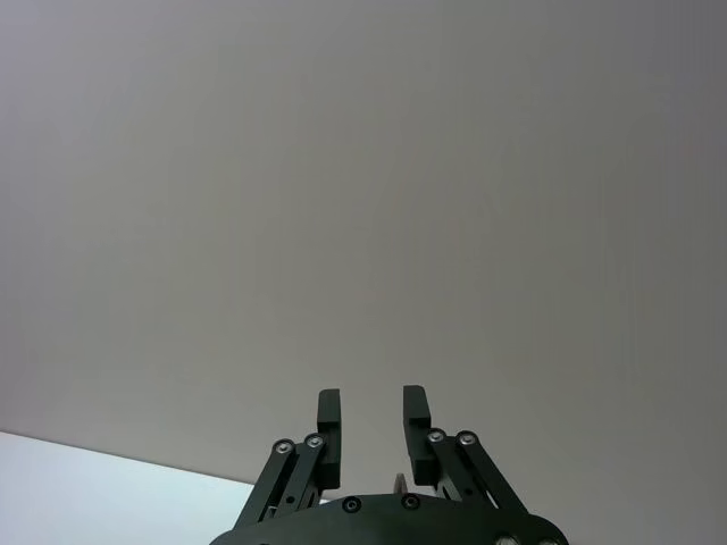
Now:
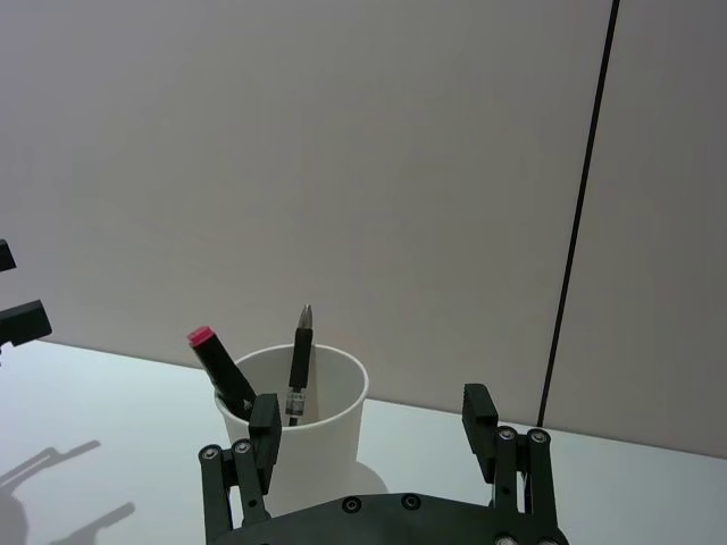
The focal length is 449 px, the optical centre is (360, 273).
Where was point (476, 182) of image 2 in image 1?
[594, 277]
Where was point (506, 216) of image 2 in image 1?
[645, 315]
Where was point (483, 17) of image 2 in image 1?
[567, 78]
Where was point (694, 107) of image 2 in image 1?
out of view
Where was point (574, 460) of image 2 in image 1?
out of view
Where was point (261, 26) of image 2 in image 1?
[306, 141]
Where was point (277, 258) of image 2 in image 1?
[365, 378]
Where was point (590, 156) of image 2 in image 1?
out of view
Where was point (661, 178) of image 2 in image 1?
out of view
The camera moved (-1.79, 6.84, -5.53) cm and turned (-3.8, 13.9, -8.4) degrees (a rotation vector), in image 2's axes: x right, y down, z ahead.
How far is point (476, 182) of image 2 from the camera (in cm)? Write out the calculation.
In image 1: (594, 277)
Lens distortion: small
Corrected for the turn = (594, 277) rotated by (3.8, -13.9, 8.4) degrees = (468, 272)
Shift in y = 272 − 182 = 90 px
Pixels from centre = 272 − 273 = -1 px
Depth = (focal length × move down − pixels from centre × move ahead) / shift = (449 × 6.84 − (-1) × (-5.53)) / 90 = (3071.16 − 5.53) / 90 = 3065.63 / 90 = 34.1 cm
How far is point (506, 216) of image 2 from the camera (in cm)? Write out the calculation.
In image 1: (645, 315)
Lens distortion: small
Corrected for the turn = (645, 315) rotated by (3.8, -13.9, 8.4) degrees = (504, 311)
Shift in y = 311 − 216 = 95 px
Pixels from centre = 311 − 273 = 38 px
Depth = (focal length × move down − pixels from centre × move ahead) / shift = (449 × 6.84 − 38 × (-5.53)) / 95 = (3071.16 − (-210.14)) / 95 = 3281.3 / 95 = 34.5 cm
